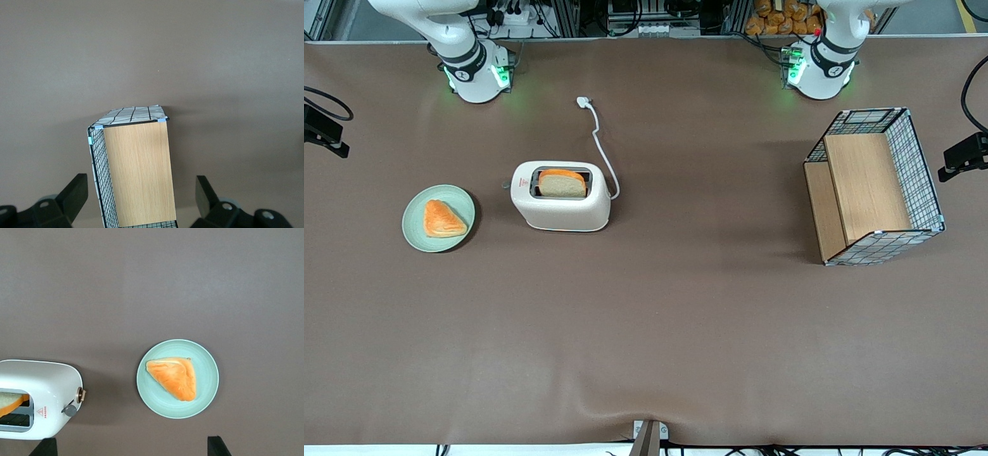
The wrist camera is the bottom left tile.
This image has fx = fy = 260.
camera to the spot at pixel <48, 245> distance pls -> 607 millimeters.
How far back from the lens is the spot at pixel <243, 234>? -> 596 millimeters.
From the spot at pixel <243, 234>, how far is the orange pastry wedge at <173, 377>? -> 370 millimeters.
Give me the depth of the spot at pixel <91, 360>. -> 635 millimeters.
